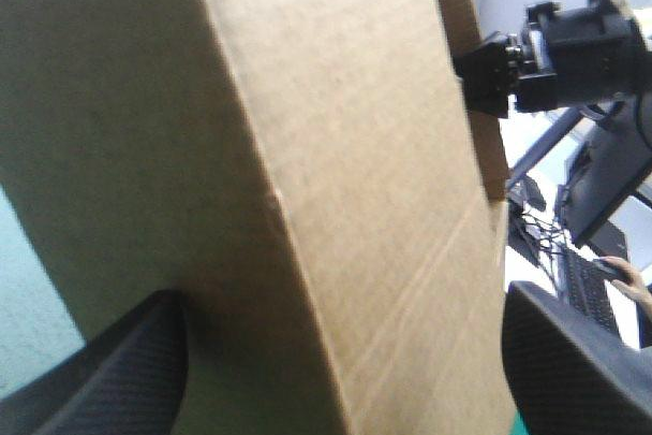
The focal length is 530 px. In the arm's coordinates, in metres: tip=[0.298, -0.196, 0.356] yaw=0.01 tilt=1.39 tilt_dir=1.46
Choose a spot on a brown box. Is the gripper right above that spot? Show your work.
Brown box: at (237, 129)
Going straight down, the gripper lands at: (345, 323)
Gap right in the image ≈ -0.043 m
Gap up in the image ≈ 0.003 m
Image right, in the arm's axes = (cos(yaw), sin(yaw)) = (cos(0.01), sin(0.01)) = (1.000, 0.010)
Image up, in the arm's axes = (-sin(yaw), cos(yaw)) = (-0.010, 1.000)
Move = gap right * image right + gap up * image up = -0.043 * (1.000, 0.010) + 0.003 * (-0.010, 1.000) = (-0.043, 0.003) m
Goal = tip + move = (0.298, -0.196) + (-0.043, 0.003) = (0.255, -0.193) m
Length of the move = sqrt((-0.043)^2 + 0.003^2) = 0.043 m
Lined up (within 0.02 m)? 0.043 >= 0.02, so no
